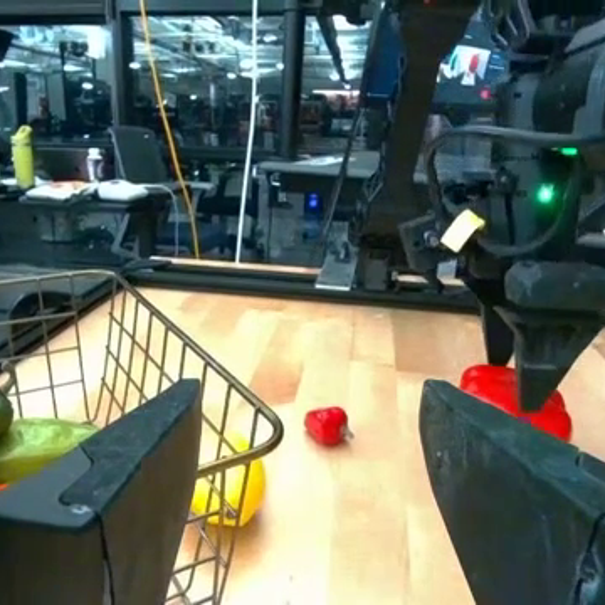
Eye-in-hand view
Query: lateral offset of the pepper at [503, 390] from the gripper fingers?
[A] right 14 cm
[B] left 14 cm
Result: A
Query: How far off is the pepper at [503, 390] from whoever took this picture?
[A] 35 cm
[B] 138 cm
[C] 70 cm
[D] 18 cm
Result: A
